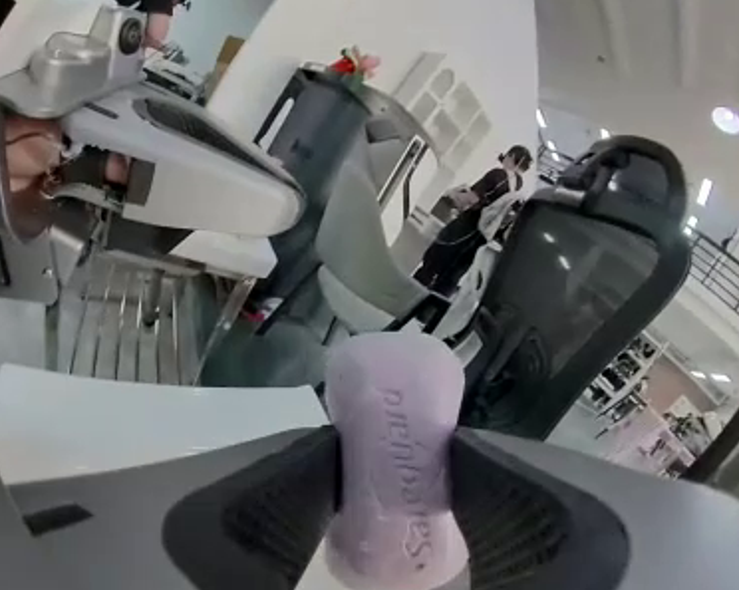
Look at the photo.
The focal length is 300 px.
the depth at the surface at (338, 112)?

Around 39 inches

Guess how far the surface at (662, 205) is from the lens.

Around 14 inches

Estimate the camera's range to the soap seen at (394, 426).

Around 4 inches

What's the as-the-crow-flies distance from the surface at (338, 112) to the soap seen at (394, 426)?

Around 45 inches

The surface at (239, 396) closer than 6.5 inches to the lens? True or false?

False

